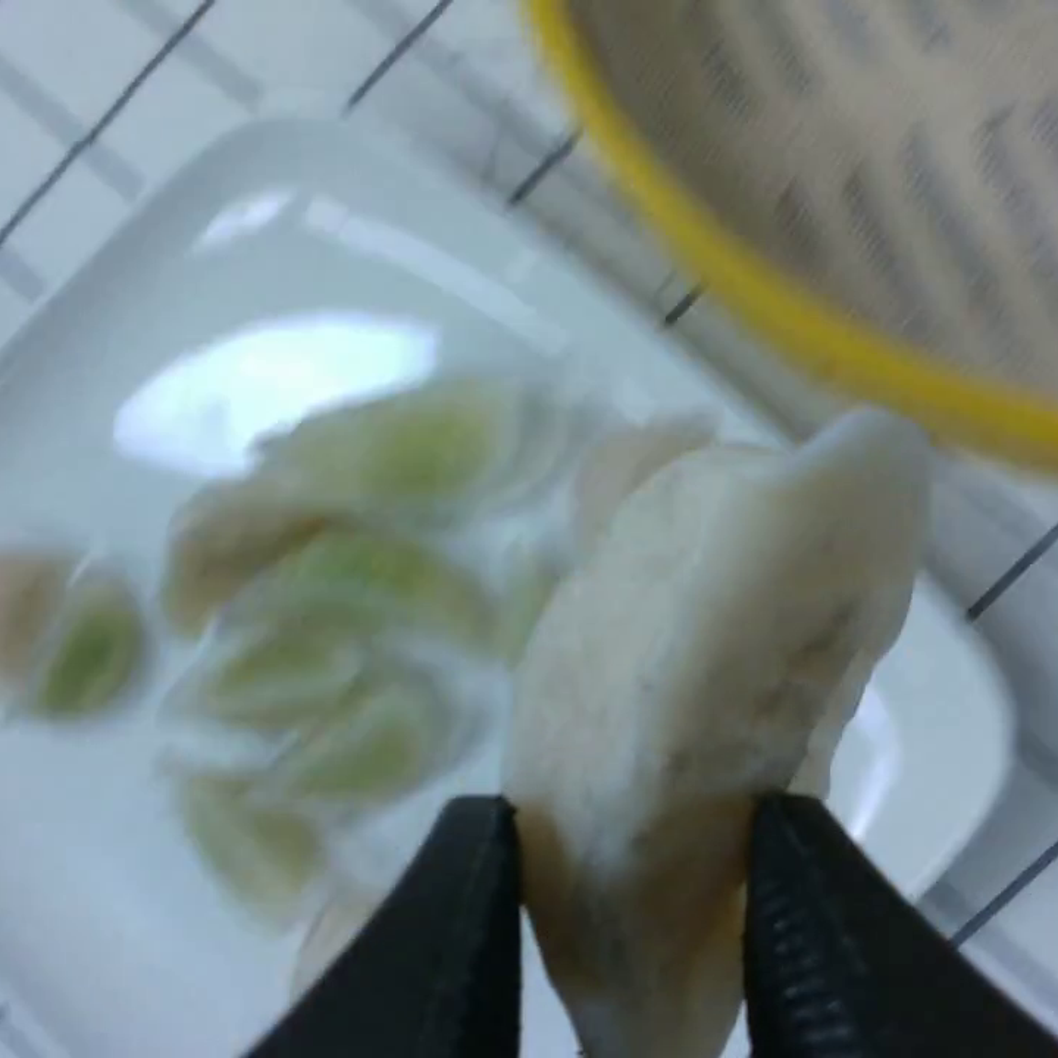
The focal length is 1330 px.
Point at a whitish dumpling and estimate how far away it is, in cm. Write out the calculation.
Position in the image: (249, 519)
Endpoints: (194, 498), (257, 572)
Apparent size = sqrt((257 - 194)**2 + (572 - 498)**2) = 97 px
Actual size ~ 2.3 cm
Depth = focal length * actual size / apparent size = 1330 * 2.3 / 97 = 31.5 cm
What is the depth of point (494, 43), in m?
0.307
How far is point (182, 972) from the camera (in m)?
0.321
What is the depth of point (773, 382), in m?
0.295
